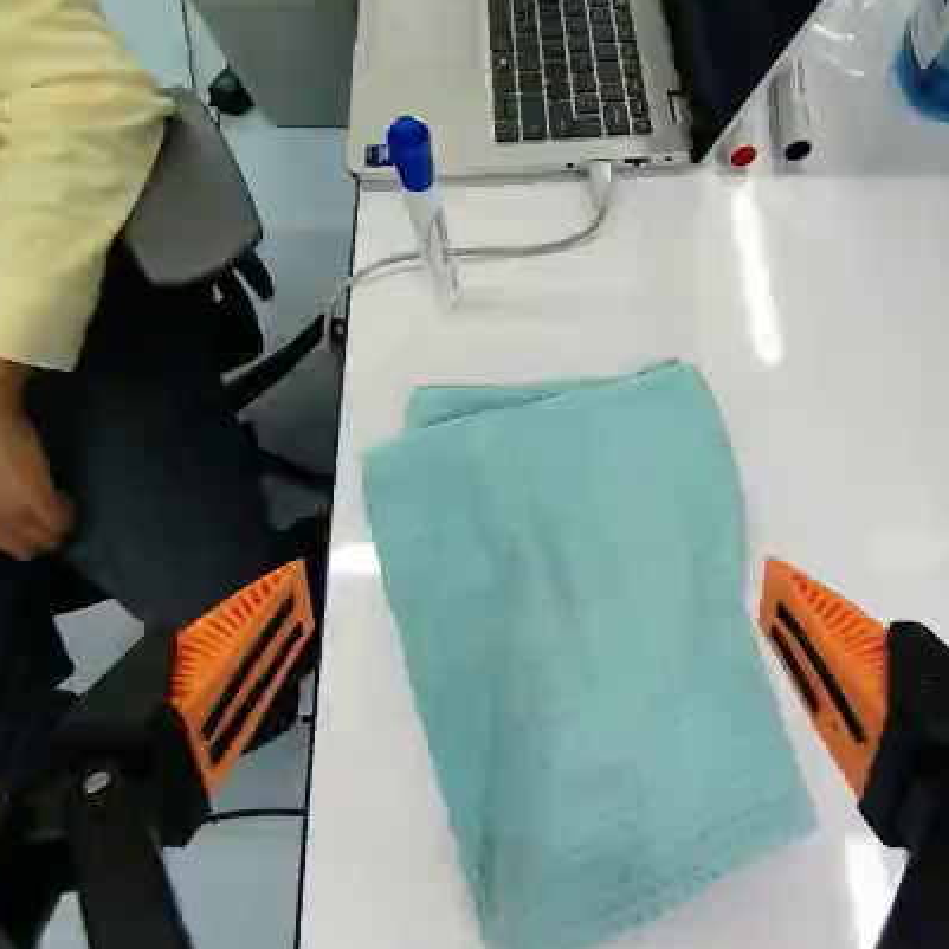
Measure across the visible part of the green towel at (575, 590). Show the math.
True size ≈ 23.4 cm
Endpoints: (527, 389), (653, 916)
Apparent size = √((653 - 527)² + (916 - 389)²) = 542 px
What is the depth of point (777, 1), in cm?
29.6
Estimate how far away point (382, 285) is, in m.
0.333
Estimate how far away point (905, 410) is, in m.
0.305
